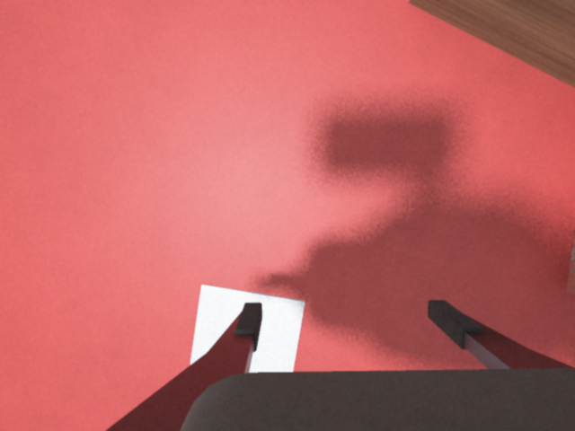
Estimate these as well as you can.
* **the tile seen at 273,329 depth from viewpoint:** 21.9 centimetres
* **the tile seen at 273,329 distance from point 530,138:** 17.5 centimetres
* **viewer distance to point 530,138:** 20.7 centimetres
* **depth at point 237,284:** 21.9 centimetres
* **depth of point 128,239:** 21.8 centimetres
* **estimated depth of point 233,113:** 21.0 centimetres
* **sensor-to-point 128,143 distance:** 21.3 centimetres
